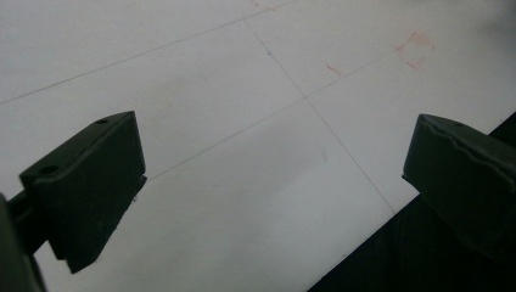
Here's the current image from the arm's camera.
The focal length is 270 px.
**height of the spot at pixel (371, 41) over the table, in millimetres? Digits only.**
0

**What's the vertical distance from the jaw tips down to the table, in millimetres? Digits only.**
75

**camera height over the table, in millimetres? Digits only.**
170

